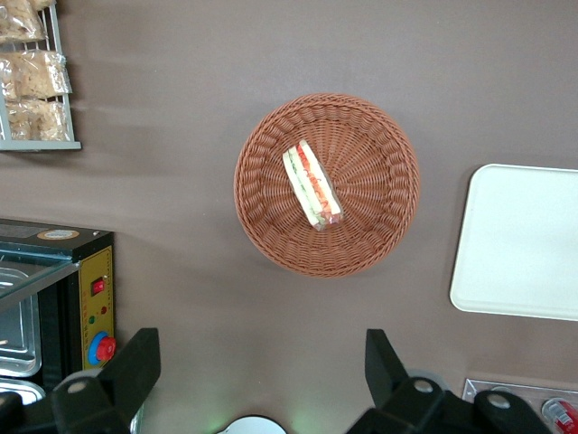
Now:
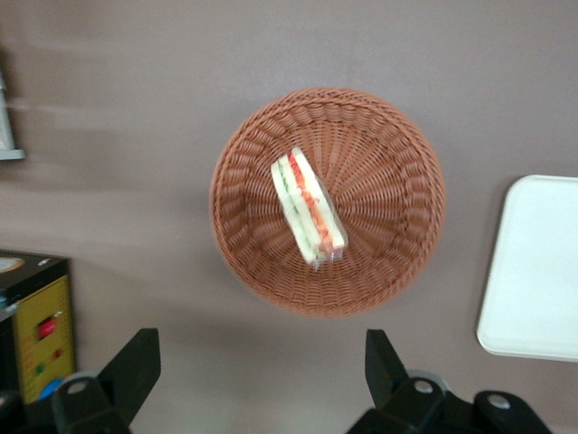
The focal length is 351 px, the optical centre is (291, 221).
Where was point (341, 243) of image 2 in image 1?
[338, 212]
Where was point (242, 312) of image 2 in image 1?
[256, 278]
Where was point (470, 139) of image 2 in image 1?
[441, 135]
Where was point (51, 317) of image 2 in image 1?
[101, 278]
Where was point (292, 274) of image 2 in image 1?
[297, 245]
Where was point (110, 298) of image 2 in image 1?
[146, 266]
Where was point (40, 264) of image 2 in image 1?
[94, 234]
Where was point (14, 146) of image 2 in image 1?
[74, 139]
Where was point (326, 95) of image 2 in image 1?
[326, 99]
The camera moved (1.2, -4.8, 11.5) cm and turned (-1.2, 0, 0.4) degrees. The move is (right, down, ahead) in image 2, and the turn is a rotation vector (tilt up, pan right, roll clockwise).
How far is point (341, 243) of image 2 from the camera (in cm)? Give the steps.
Same point in image 1: (338, 212)
Lens distortion: small
With the camera's turn undone = (338, 212) rotated by (1.2, 0, -0.4) degrees = (338, 204)
Disparity in y = 204 − 243 = -39 px
Pixels from centre = 204 − 221 = -17 px
Depth = (focal length × move down − pixels from centre × move ahead) ÷ disparity = (351 × (-4.8) − (-17) × 11.5) ÷ (-39) = (-1684.8 − (-195.5)) ÷ (-39) = -1489.3 ÷ (-39) = 38.2 cm
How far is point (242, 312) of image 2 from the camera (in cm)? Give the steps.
Same point in image 1: (256, 278)
Lens distortion: small
With the camera's turn undone = (256, 278) rotated by (1.2, 0, -0.4) degrees = (256, 271)
Disparity in y = 271 − 312 = -41 px
Pixels from centre = 271 − 221 = 50 px
Depth = (focal length × move down − pixels from centre × move ahead) ÷ disparity = (351 × (-4.8) − 50 × 11.5) ÷ (-41) = (-1684.8 − 575) ÷ (-41) = -2259.8 ÷ (-41) = 55.1 cm
